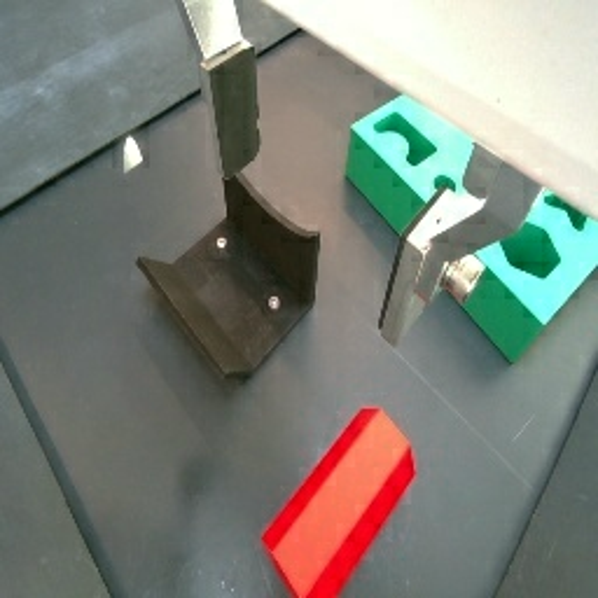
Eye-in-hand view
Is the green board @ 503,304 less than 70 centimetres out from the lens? Yep.
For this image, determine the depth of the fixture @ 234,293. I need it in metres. 0.340 metres.
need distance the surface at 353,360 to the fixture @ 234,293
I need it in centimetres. 11.8 centimetres.
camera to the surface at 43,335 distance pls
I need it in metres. 0.326 metres.
